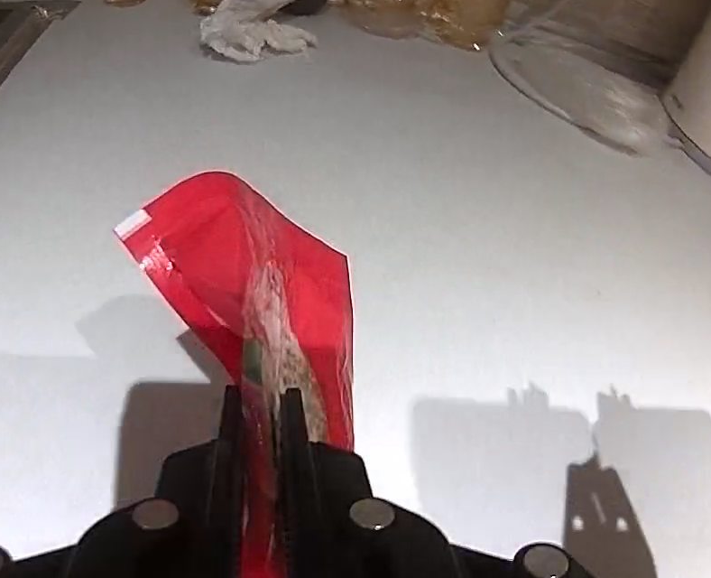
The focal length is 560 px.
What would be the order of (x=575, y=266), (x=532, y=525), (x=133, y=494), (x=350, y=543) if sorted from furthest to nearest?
1. (x=575, y=266)
2. (x=532, y=525)
3. (x=133, y=494)
4. (x=350, y=543)

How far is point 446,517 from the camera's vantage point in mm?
233

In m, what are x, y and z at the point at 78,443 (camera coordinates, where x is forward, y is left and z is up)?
(0.213, 0.117, -0.069)

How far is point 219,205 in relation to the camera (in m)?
0.113

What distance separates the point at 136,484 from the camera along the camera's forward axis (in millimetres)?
210

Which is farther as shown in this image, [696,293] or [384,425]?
[696,293]

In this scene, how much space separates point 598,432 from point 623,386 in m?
0.039

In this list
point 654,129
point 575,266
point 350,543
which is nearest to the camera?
point 350,543

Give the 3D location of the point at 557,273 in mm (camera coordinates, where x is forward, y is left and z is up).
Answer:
(345, -131, 10)

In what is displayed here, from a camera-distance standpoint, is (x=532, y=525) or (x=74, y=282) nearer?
(x=532, y=525)

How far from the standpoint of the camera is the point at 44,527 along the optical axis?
18.7 cm

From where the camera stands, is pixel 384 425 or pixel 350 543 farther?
pixel 384 425

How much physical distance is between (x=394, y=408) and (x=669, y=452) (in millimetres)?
173

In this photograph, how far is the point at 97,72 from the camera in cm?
37.8

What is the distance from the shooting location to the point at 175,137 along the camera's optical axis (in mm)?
345

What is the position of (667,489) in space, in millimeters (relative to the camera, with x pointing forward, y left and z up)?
(265, -181, -111)

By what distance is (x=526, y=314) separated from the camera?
1.039 ft

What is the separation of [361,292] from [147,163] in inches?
6.18

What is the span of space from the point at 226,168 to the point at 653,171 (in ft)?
1.278

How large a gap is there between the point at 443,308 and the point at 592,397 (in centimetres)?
10.1

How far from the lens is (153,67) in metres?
0.394

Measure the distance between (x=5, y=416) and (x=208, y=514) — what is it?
0.635 ft

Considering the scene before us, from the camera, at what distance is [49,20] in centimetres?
41.7
